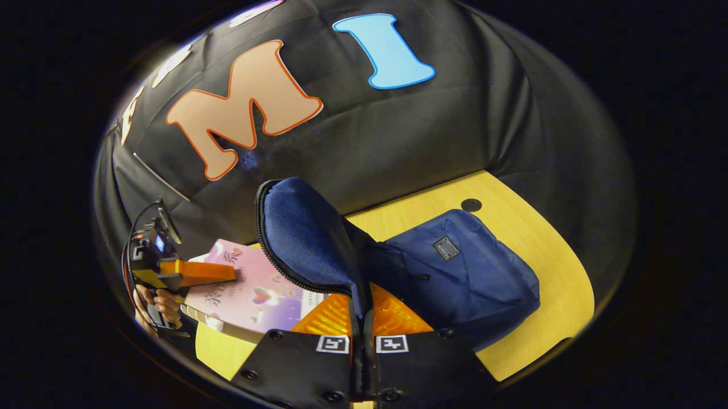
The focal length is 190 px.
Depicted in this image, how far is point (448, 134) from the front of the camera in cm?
36.5

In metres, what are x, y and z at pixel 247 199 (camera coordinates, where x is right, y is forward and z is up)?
(-0.345, 0.452, 0.035)

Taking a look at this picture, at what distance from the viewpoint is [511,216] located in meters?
0.283

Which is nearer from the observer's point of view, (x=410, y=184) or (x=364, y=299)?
(x=364, y=299)

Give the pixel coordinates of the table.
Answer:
[549,267]

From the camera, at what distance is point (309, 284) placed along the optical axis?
0.337 ft

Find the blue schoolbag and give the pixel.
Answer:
(464,278)

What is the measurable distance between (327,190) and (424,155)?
0.264 m

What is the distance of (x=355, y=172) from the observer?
0.431 metres

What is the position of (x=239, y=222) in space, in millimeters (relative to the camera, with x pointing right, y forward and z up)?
(-439, 524, -53)

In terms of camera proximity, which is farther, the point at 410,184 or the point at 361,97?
the point at 410,184

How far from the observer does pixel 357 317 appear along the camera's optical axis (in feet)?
0.285

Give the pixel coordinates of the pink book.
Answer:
(259, 293)

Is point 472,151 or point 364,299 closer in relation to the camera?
point 364,299

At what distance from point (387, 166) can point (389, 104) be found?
16.7 cm

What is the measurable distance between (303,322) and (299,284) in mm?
30

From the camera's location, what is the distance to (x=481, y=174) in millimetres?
432

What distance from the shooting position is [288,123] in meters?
0.320

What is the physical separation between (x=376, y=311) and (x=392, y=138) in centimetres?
37.9

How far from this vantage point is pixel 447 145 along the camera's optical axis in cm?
38.7
